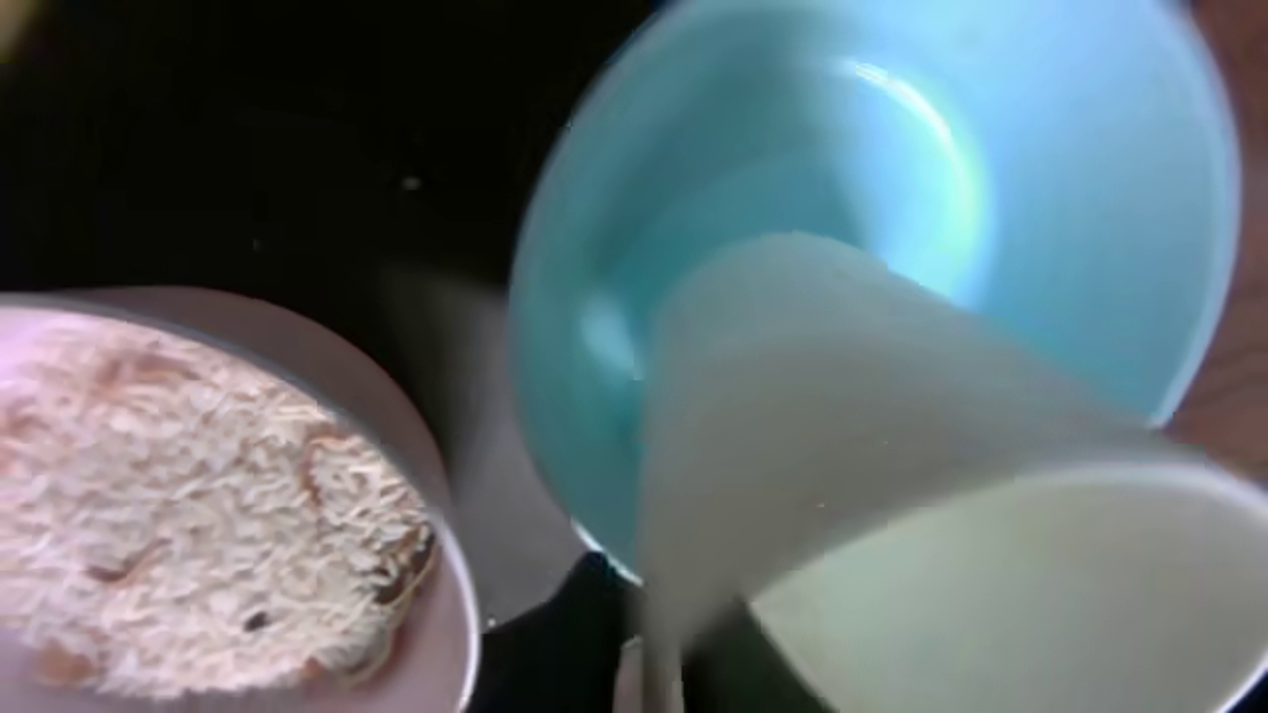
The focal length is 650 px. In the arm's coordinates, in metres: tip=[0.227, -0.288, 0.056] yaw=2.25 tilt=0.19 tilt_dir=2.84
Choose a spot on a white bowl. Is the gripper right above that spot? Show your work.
White bowl: pixel (181, 494)
Spot straight below the gripper: (619, 522)
Error right in the image ≈ -0.085 m
Error up in the image ≈ -0.006 m (measured parallel to the ground, though from here the point appears above the landing spot)
Image right, in the arm's axes = (cos(yaw), sin(yaw)) = (cos(2.25), sin(2.25)) = (-0.628, 0.778)
Image up, in the arm's axes = (-sin(yaw), cos(yaw)) = (-0.778, -0.628)
Move = error right * image right + error up * image up = -0.085 * (-0.628, 0.778) + (-0.006) * (-0.778, -0.628) = (0.058, -0.062) m
New position = tip + move = (0.227, -0.288) + (0.058, -0.062) = (0.285, -0.350) m
Distance to move = sqrt(0.058^2 + (-0.062)^2) = 0.085 m
Lined up (within 0.02 m)? 0.085 >= 0.02, so no
